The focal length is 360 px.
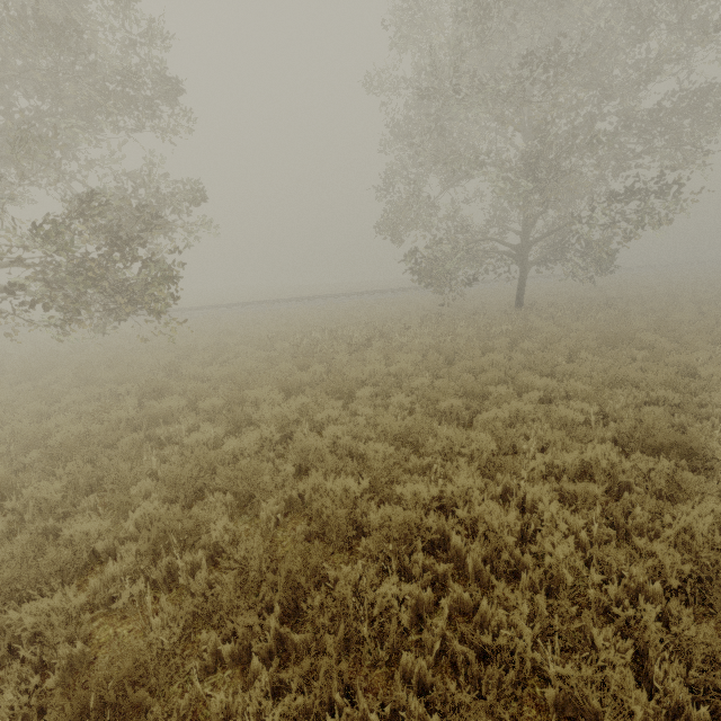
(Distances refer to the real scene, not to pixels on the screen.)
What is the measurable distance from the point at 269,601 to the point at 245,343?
12999mm

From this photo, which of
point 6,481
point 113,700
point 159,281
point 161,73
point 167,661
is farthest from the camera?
point 161,73

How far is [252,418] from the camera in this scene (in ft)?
26.1

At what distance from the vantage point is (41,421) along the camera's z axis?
8.95 m

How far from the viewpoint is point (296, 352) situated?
13.4 meters

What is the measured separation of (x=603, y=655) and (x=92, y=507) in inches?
258

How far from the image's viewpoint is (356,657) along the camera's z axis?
10.8ft

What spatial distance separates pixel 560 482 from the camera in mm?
5242

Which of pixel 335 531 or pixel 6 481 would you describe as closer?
pixel 335 531

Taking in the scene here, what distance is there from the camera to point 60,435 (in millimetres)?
6977

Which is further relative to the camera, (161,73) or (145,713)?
(161,73)

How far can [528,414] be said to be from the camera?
7547mm

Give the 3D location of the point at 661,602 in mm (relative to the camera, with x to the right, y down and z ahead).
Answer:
(2852, 2287, 3412)

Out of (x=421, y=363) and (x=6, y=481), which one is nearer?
(x=6, y=481)

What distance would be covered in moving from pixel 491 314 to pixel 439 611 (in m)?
16.5

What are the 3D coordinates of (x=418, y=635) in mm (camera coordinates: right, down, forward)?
(554, 2628, 3439)

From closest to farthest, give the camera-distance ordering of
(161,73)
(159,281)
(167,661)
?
1. (167,661)
2. (159,281)
3. (161,73)

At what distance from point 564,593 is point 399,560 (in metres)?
1.65

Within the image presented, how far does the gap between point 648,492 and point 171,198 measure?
1495 cm

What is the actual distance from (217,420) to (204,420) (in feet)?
2.07

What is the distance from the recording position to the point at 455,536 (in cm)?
418

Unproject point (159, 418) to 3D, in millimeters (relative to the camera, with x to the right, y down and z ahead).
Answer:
(-4502, 1299, 8070)

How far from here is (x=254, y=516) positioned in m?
5.26
